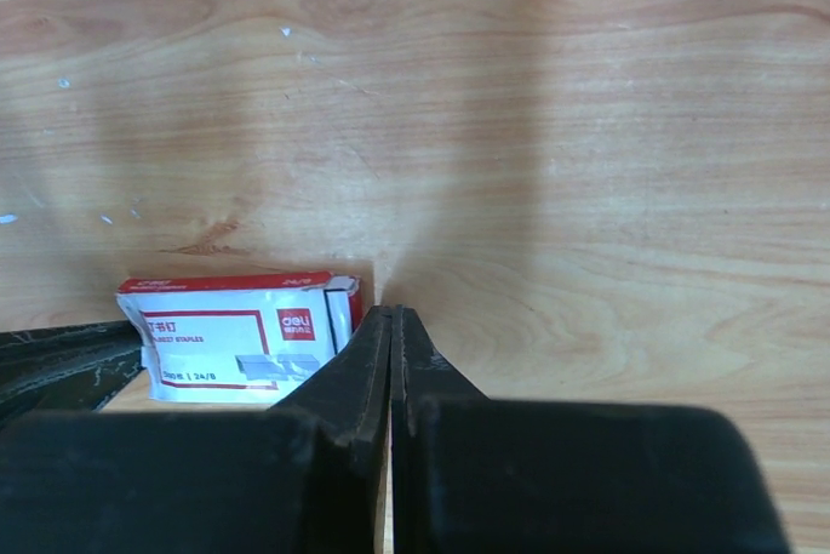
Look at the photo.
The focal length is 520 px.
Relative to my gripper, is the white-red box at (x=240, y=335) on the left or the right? left
